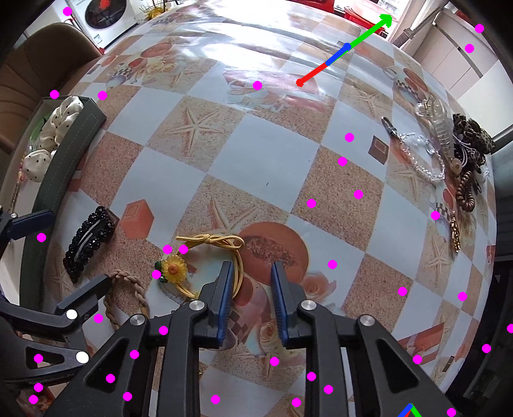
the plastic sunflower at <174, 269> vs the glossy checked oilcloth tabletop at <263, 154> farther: glossy checked oilcloth tabletop
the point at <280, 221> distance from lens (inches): 5
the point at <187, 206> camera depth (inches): 5
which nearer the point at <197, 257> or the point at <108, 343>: point at <108, 343>
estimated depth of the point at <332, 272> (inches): 5
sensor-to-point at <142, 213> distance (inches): 5
